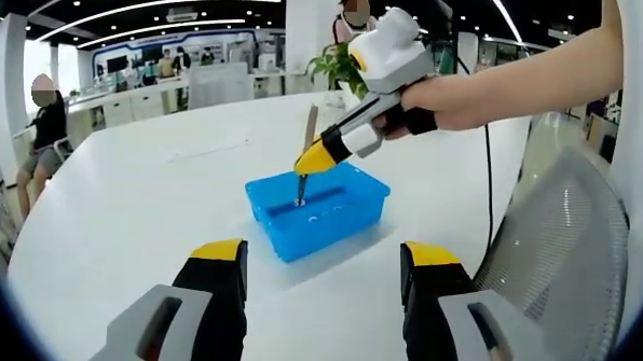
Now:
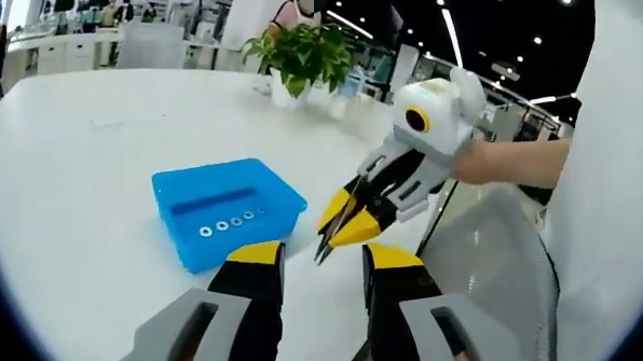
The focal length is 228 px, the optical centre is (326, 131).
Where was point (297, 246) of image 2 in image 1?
[386, 228]
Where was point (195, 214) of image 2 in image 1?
[289, 213]
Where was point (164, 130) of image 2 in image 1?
[250, 151]
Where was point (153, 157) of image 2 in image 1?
[243, 174]
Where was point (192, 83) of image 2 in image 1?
[266, 109]
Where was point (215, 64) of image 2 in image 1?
[285, 90]
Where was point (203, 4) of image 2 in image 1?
[257, 38]
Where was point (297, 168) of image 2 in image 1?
[379, 165]
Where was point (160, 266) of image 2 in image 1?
[255, 259]
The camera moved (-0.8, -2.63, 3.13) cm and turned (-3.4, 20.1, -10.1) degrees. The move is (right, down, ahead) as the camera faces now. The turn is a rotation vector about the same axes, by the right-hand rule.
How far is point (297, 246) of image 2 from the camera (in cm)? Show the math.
Match in image 1: (386, 228)
Lens distortion: too large to triangulate
Depth by eye ≈ 26.8 cm
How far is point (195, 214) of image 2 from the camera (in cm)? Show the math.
Match in image 1: (289, 213)
Lens distortion: too large to triangulate
Depth by eye ≈ 24.8 cm
